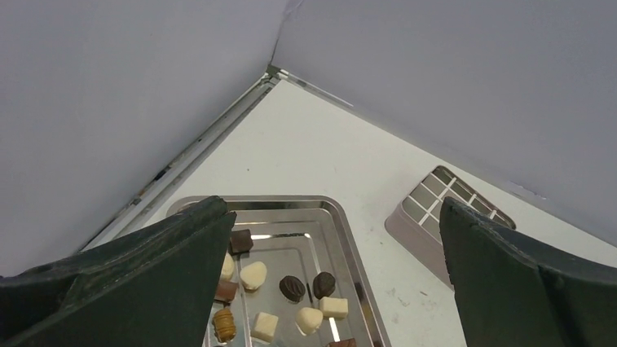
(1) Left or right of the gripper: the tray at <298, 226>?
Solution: The tray at <298, 226> lies to the gripper's left.
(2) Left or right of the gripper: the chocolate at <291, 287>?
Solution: The chocolate at <291, 287> lies to the gripper's left.
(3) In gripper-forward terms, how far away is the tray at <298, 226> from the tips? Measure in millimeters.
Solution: In the pointing direction, the distance still to close between the jaws and the tray at <298, 226> is 178 mm.
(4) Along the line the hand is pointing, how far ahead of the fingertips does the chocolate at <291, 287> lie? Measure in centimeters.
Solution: The fingertips would draw even with the chocolate at <291, 287> after a forward move of 7.6 cm.
